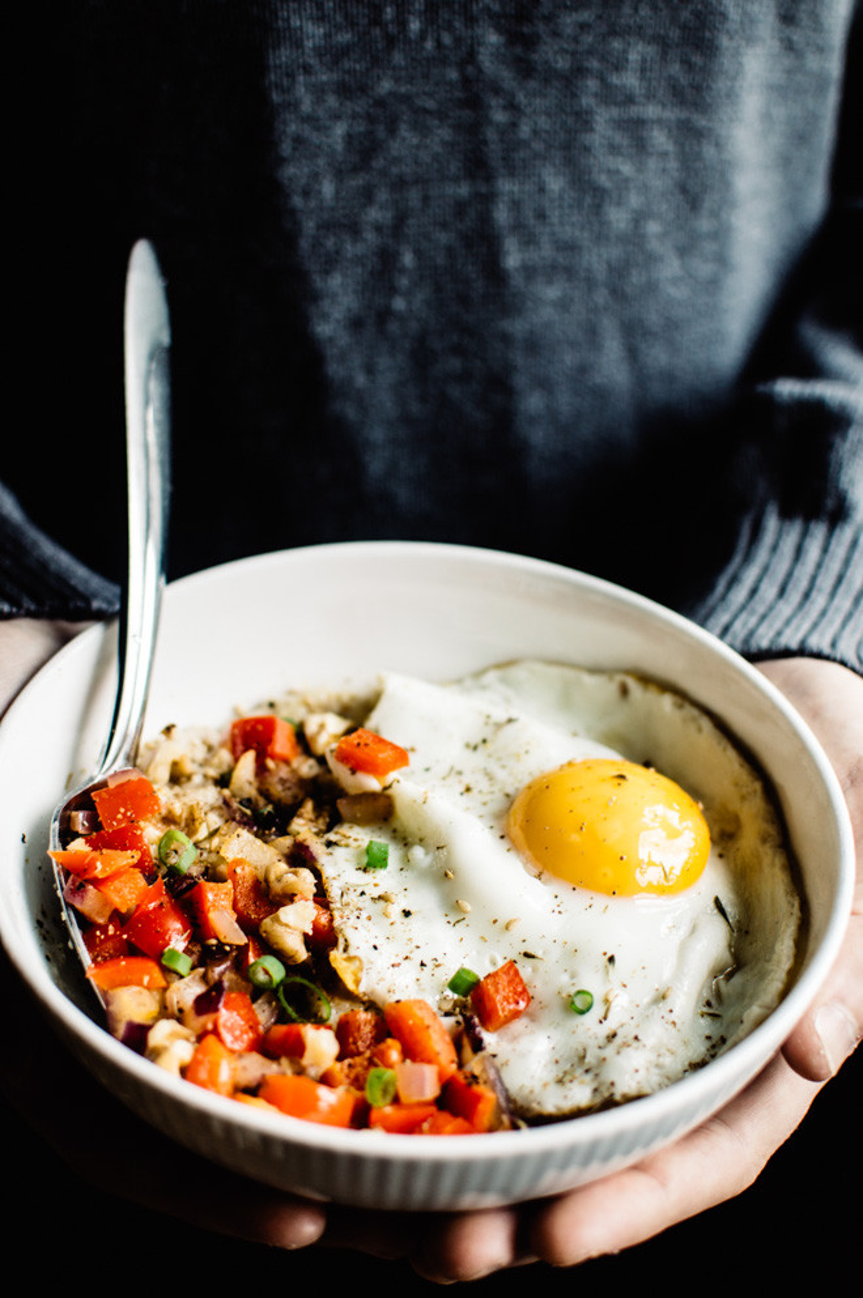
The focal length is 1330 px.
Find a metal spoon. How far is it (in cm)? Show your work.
Pixel: (139, 548)
Edges: (97, 992), (149, 245)
Size in the image = sqrt((149 - 97)^2 + (992 - 245)^2) = 749 px
Physical size ≈ 15.8 cm
Depth = focal length * physical size / size in the image = 1330 * 15.8 / 749 = 28.1 cm
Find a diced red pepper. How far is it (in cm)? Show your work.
Pixel: (309, 1099)
Edges: (260, 1085), (352, 1113)
Size in the image = sqrt((352 - 260)^2 + (1113 - 1085)^2) = 96 px
Physical size ≈ 1.6 cm
Depth = focal length * physical size / size in the image = 1330 * 1.6 / 96 = 22.2 cm
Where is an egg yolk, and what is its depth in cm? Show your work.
Pixel: (612, 829)
Edges: (510, 808), (709, 847)
Size in the image = sqrt((709 - 510)^2 + (847 - 808)^2) = 203 px
Physical size ≈ 4.0 cm
Depth = focal length * physical size / size in the image = 1330 * 4.0 / 203 = 26.2 cm
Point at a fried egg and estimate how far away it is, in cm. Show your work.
Pixel: (572, 877)
Edges: (368, 724), (768, 1011)
Size in the image = sqrt((768 - 368)^2 + (1011 - 724)^2) = 492 px
Physical size ≈ 9.6 cm
Depth = focal length * physical size / size in the image = 1330 * 9.6 / 492 = 26.0 cm
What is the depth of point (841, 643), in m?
0.291
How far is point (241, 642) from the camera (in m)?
0.300
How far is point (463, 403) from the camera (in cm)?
34.8
